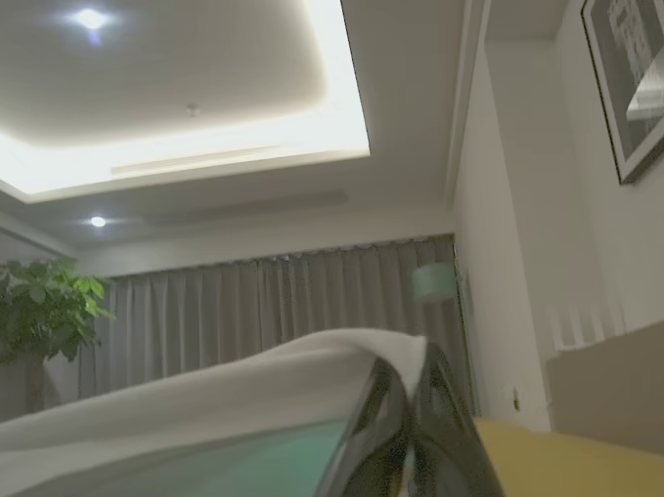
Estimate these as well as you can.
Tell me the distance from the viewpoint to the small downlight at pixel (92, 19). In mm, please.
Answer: 2320
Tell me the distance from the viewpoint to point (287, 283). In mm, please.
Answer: 3855
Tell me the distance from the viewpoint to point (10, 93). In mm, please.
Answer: 2759
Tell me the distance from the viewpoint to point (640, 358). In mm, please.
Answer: 830
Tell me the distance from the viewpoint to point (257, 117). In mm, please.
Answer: 2993
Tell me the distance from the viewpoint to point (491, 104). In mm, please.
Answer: 1942
